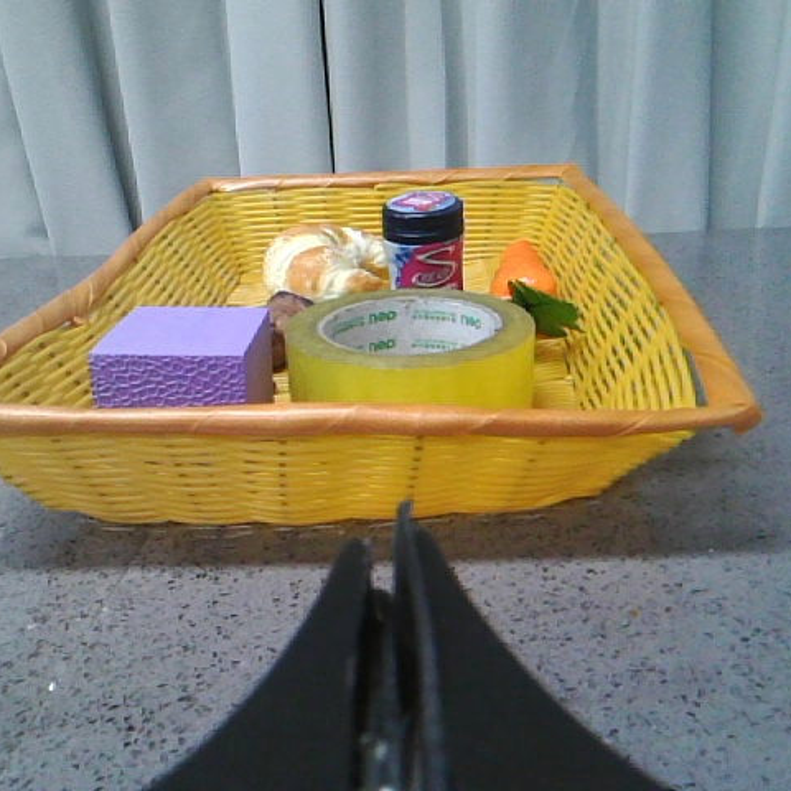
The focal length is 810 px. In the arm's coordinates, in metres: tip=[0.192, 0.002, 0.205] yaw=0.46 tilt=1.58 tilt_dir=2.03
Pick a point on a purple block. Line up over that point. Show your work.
Purple block: at (182, 355)
Where the gripper would land: below the image
Offset right in the image ~ -0.080 m
Offset up in the image ~ 0.196 m
Image right, in the arm's axes = (cos(yaw), sin(yaw)) = (cos(0.46), sin(0.46)) = (0.896, 0.444)
Image up, in the arm's axes = (-sin(yaw), cos(yaw)) = (-0.444, 0.896)
Move = offset right * image right + offset up * image up = -0.080 * (0.896, 0.444) + 0.196 * (-0.444, 0.896) = (-0.159, 0.140) m
Goal = tip + move = (0.192, 0.002) + (-0.159, 0.140) = (0.033, 0.142) m
Length of the move = sqrt((-0.159)**2 + 0.140**2) = 0.212 m
Lined up before moving (within 0.02 m)? 0.212 >= 0.02, so no
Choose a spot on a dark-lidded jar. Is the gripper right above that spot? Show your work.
Dark-lidded jar: at (425, 243)
Where the gripper would land: below the image
Offset right in the image ~ 0.022 m
Offset up in the image ~ 0.357 m
Image right, in the arm's axes = (cos(yaw), sin(yaw)) = (cos(0.46), sin(0.46)) = (0.896, 0.444)
Image up, in the arm's axes = (-sin(yaw), cos(yaw)) = (-0.444, 0.896)
Move = offset right * image right + offset up * image up = 0.022 * (0.896, 0.444) + 0.357 * (-0.444, 0.896) = (-0.139, 0.330) m
Goal = tip + move = (0.192, 0.002) + (-0.139, 0.330) = (0.053, 0.332) m
Length of the move = sqrt((-0.139)**2 + 0.330**2) = 0.358 m
Lined up (within 0.02 m)? 0.358 >= 0.02, so no
